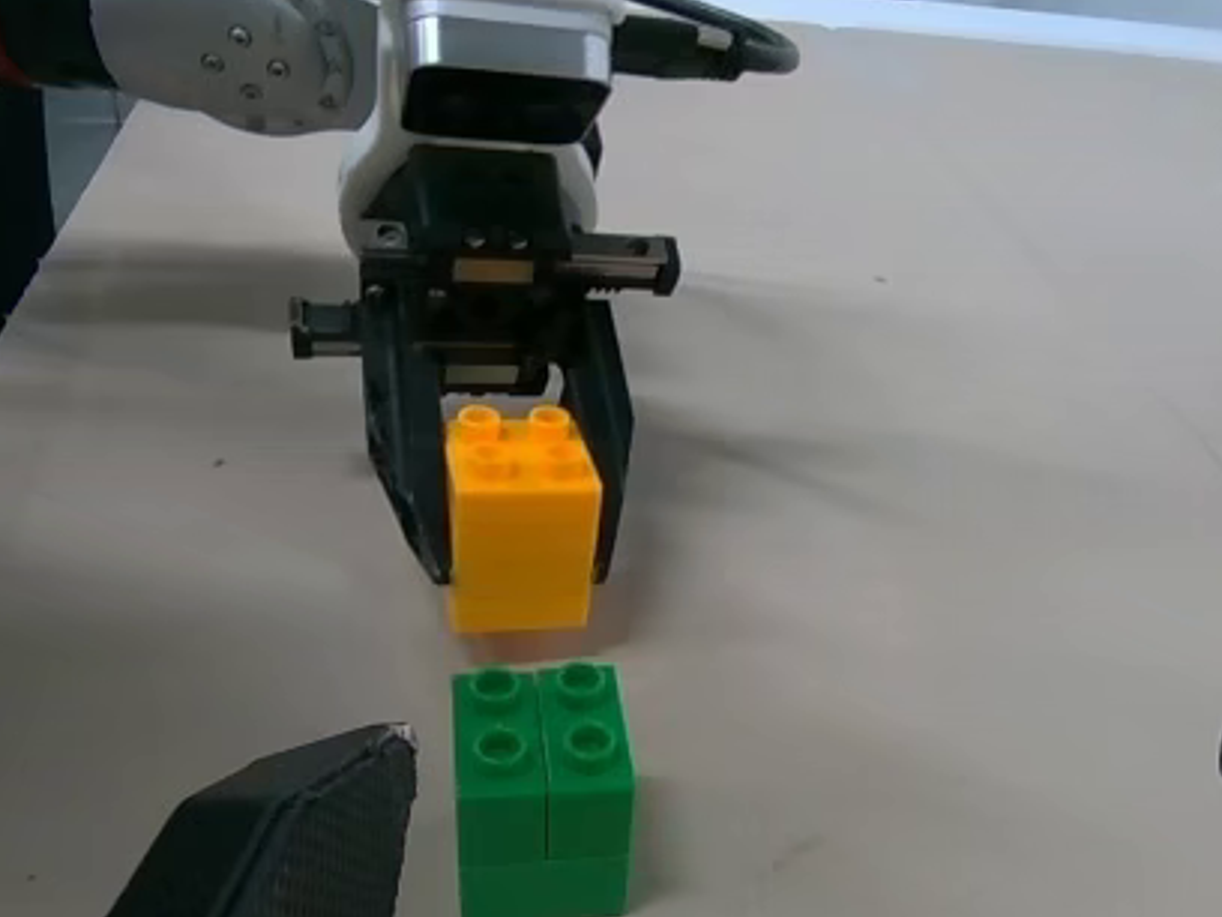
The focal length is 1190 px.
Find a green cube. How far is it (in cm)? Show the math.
Pixel: (588, 750)
Edges: (584, 663), (591, 857)
Size in pixels = sqrt((591 - 584)^2 + (857 - 663)^2) = 194 px
Physical size: about 3.6 cm
Distance from the camera = focal length * physical size / size in pixels = 1190 * 3.6 / 194 = 22.1 cm
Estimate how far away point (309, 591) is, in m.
0.28
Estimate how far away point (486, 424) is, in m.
0.26
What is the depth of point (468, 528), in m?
0.25
